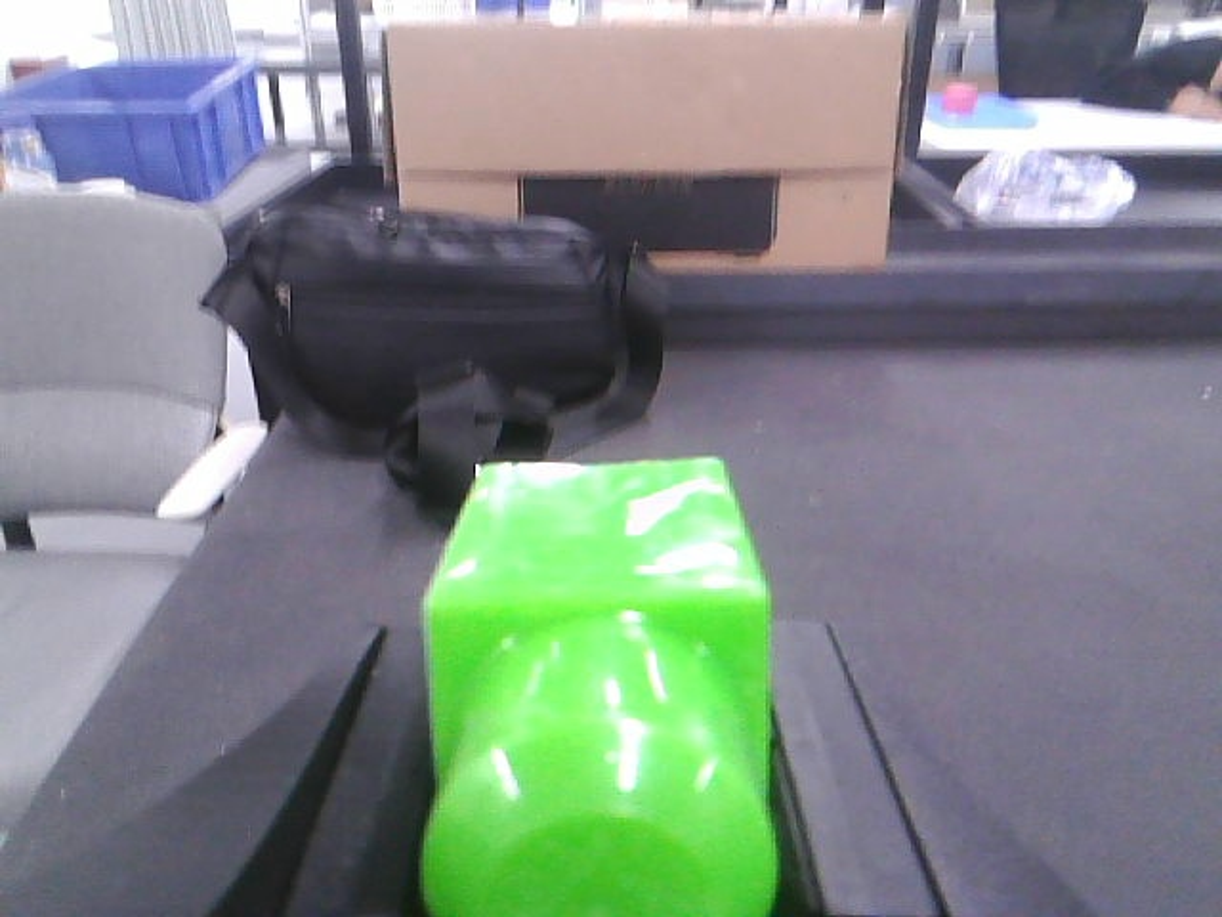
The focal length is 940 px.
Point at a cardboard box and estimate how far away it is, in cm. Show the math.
Position in the image: (728, 144)
Endpoints: (396, 144), (894, 144)
Size in pixels = 894 − 396 = 498 px
Real size ≈ 44.9 cm
Depth = focal length × real size / size in pixels = 940 × 44.9 / 498 = 84.8 cm
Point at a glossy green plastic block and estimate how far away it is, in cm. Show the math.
Position in the image: (596, 606)
Endpoints: (430, 687), (766, 687)
Size in pixels = 766 − 430 = 336 px
Real size ≈ 3.2 cm
Depth = focal length × real size / size in pixels = 940 × 3.2 / 336 = 9.0 cm
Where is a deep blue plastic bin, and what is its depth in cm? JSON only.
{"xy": [167, 125], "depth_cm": 135.2}
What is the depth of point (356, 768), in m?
0.086
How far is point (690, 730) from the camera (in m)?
0.079
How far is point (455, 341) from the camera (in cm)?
74.2
